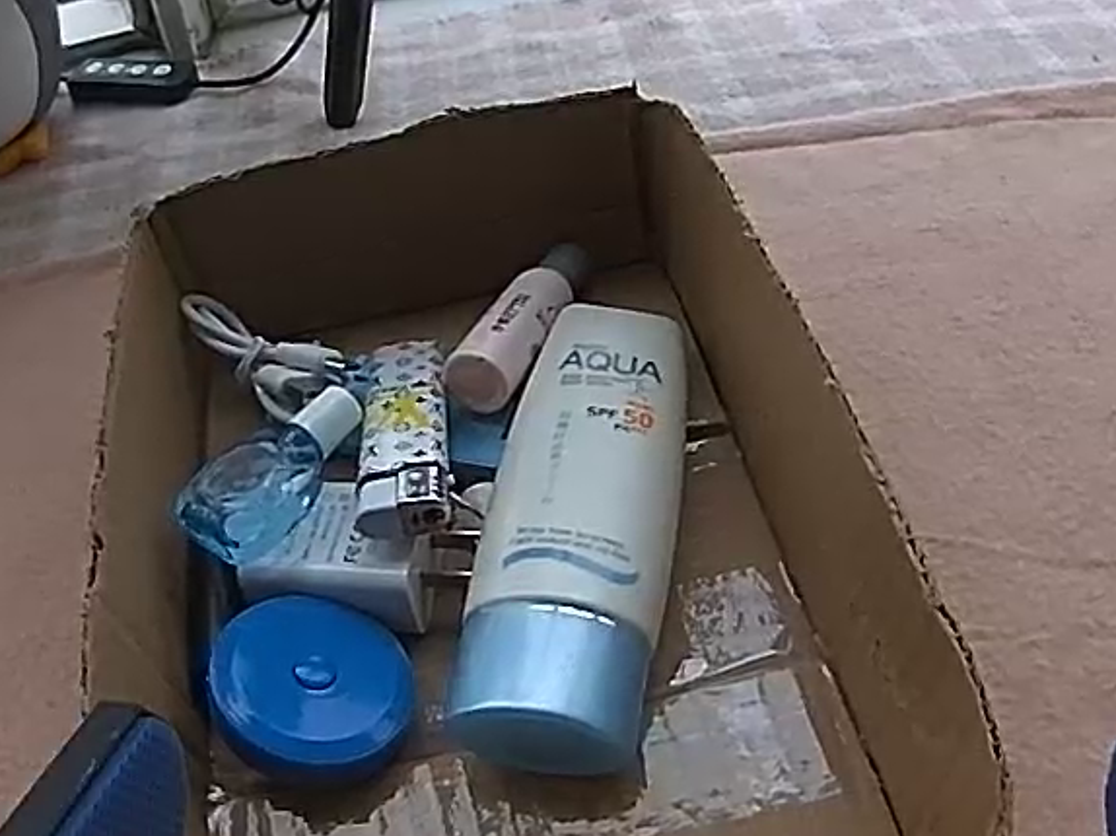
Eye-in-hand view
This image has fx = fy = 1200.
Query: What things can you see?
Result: I can see an open cardboard box holding a sunscreen bottle, a small pink bottle, a lighter, a white plug adapter, a coiled white cable, a small bottle of blue liquid and a round blue item, with a black cable and a small control with buttons in the background.
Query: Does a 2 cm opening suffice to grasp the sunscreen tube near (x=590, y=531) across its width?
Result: no
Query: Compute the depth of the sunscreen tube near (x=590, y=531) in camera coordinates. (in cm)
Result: about 27.7 cm
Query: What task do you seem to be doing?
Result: I seem to be picking small items out of a box or putting them into it, though a single photo doesn't show which.
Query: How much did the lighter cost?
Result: The photo can't show that.
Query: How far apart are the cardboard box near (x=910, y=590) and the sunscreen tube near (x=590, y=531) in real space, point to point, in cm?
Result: about 7.8 cm
